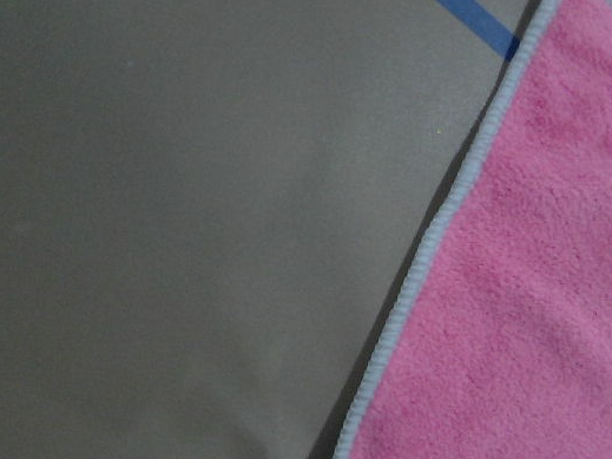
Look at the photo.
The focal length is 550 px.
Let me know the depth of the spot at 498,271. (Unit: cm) 19.6 centimeters
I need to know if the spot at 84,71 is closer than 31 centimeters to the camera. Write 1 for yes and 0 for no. 1
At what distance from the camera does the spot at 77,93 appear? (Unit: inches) 6.1 inches
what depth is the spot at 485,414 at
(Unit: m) 0.192 meters
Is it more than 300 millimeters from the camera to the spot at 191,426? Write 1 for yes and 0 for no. 0
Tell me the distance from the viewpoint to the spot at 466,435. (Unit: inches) 7.5 inches
